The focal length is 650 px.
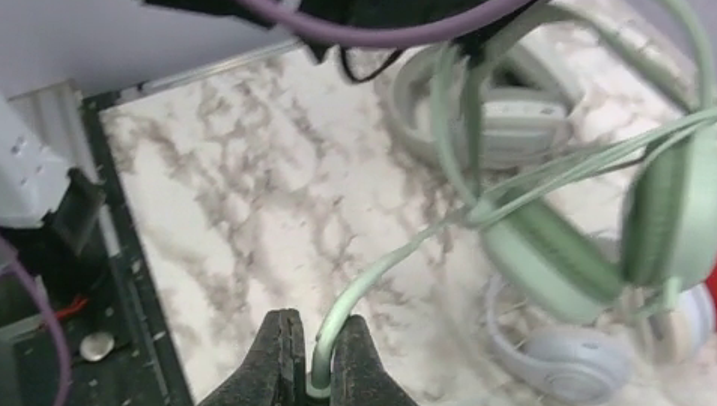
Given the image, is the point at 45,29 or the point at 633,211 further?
the point at 45,29

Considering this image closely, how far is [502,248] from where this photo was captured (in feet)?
1.360

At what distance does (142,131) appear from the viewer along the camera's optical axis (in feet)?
2.612

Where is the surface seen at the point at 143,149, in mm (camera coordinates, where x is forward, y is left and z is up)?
(779, 257, 63)

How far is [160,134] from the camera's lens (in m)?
0.792

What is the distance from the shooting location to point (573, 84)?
2.340ft

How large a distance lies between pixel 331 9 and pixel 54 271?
0.427m

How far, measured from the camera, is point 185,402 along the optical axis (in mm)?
601

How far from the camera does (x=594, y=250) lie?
1.364ft

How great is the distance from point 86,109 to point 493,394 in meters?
0.596

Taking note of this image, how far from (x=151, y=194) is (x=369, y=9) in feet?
1.632

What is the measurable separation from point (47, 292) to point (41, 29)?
0.328m

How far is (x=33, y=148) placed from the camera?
20.66 inches

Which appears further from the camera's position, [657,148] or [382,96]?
[382,96]

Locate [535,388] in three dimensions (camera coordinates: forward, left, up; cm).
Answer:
(60.6, -16.7, -17.5)

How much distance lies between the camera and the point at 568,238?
1.353ft

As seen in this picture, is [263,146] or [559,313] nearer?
[559,313]

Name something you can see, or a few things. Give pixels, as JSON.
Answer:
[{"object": "cable", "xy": [393, 262]}]
